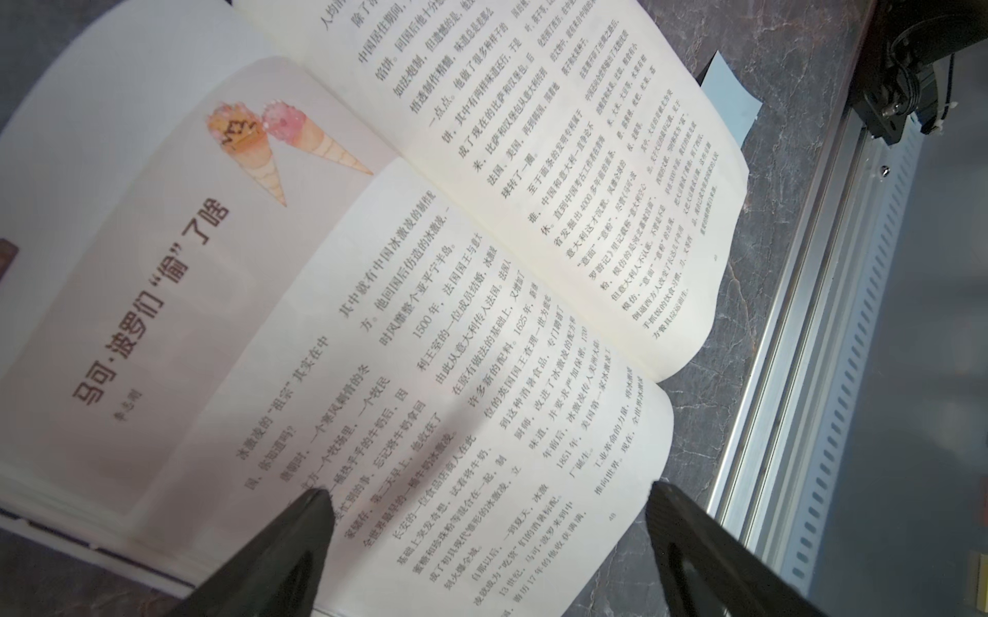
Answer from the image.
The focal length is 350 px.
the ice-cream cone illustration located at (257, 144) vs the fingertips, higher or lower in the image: higher
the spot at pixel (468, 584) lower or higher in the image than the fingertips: lower
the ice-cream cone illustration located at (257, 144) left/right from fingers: 8 cm to the left
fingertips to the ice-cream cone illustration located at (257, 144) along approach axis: 6 cm
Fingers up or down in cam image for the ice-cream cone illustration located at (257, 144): up
